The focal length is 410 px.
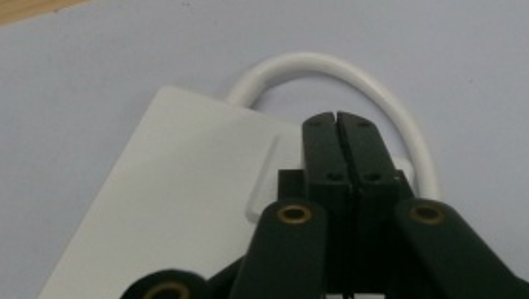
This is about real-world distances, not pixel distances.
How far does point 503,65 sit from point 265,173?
0.12 m

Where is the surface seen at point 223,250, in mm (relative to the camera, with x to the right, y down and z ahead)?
(-11, 27, 114)

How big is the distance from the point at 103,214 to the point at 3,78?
91 mm

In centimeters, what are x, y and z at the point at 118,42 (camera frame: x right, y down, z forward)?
(-6.1, -4.5, 17.6)

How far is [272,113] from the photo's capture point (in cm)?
16.0

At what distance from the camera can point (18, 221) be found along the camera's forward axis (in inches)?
5.80

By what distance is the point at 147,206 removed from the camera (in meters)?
0.12

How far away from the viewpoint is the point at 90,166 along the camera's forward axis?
0.506ft

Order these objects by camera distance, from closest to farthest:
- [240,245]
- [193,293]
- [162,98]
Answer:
[193,293] < [240,245] < [162,98]

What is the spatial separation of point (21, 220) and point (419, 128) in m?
0.14

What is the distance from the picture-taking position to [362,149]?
0.09m

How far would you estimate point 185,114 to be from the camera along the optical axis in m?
0.13

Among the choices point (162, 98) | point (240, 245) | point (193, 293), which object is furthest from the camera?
point (162, 98)

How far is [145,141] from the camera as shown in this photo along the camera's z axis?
12.9cm

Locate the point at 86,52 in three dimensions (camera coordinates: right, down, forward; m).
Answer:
(-0.074, -0.041, 0.175)

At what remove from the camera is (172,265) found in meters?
0.11

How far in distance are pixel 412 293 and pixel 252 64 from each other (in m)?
0.12

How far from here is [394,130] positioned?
15.3 cm

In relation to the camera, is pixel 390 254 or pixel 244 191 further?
pixel 244 191

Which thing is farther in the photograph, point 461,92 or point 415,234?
point 461,92

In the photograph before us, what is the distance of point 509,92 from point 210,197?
0.411ft

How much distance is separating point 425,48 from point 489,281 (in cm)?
13.4

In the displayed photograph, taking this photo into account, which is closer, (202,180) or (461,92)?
(202,180)
